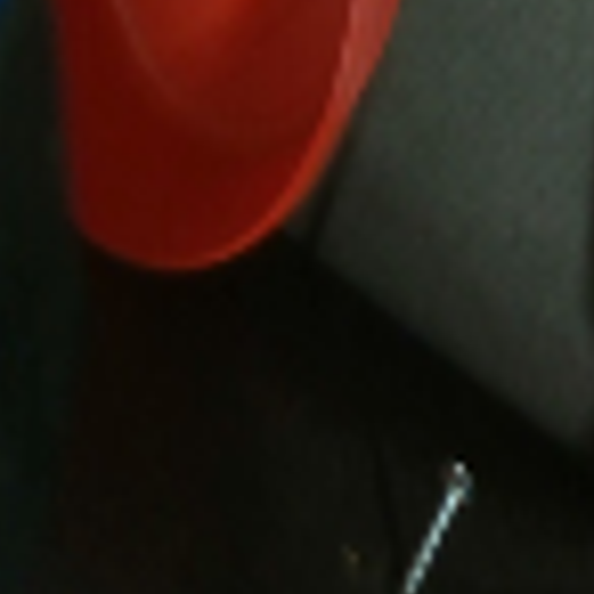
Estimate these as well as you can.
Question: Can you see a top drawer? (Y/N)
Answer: N

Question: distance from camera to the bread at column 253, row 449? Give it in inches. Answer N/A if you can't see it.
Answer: N/A

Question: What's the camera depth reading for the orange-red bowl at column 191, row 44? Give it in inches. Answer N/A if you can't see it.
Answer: 9.8

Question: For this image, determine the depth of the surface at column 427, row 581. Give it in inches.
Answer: 8.3

